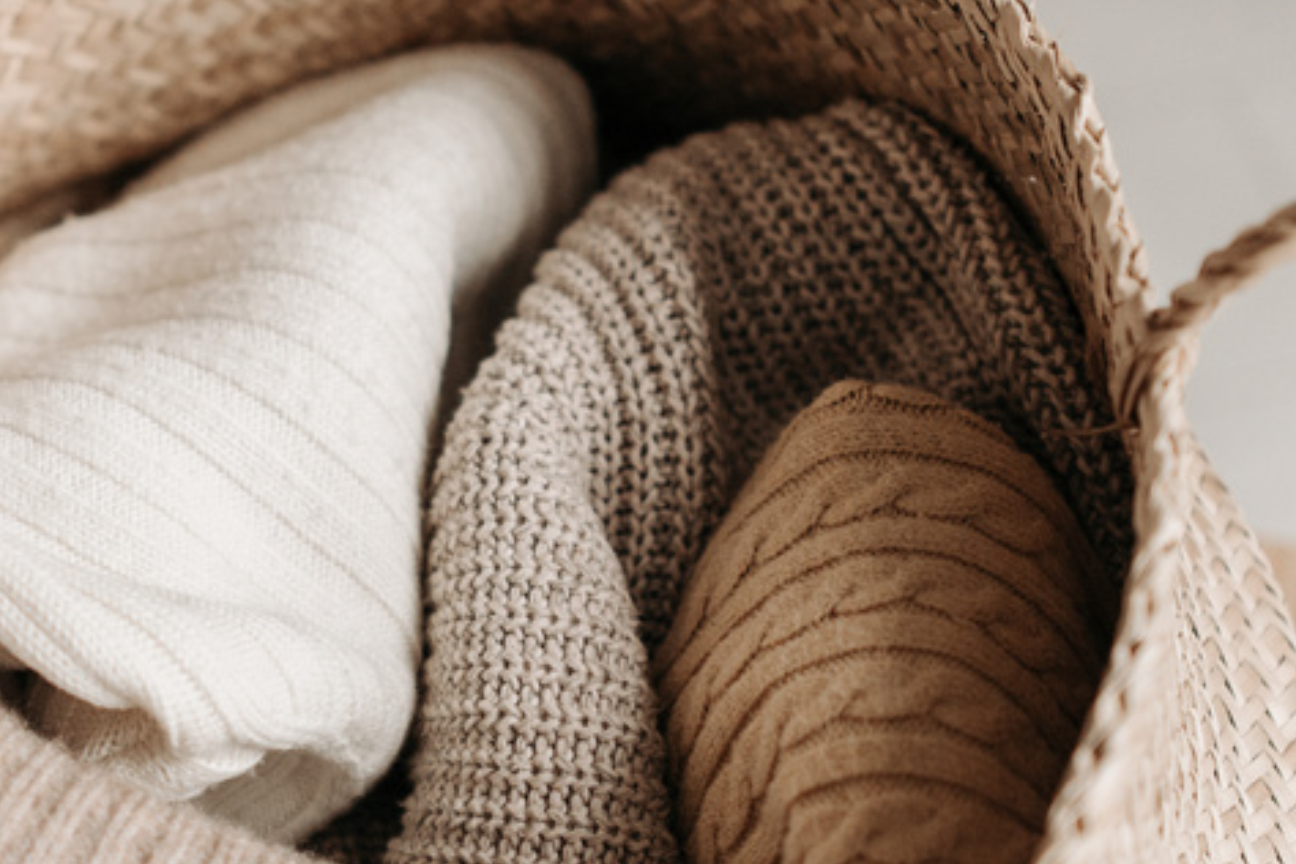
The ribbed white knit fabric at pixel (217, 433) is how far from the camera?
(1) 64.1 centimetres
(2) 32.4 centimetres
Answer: 1
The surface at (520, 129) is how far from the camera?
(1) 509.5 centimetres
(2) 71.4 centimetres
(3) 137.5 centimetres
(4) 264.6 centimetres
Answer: 2
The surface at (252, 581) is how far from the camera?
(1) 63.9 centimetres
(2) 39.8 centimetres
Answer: 1
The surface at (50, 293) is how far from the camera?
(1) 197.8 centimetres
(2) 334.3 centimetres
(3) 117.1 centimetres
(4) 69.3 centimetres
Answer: 4
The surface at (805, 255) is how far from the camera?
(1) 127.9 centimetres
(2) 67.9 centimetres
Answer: 2
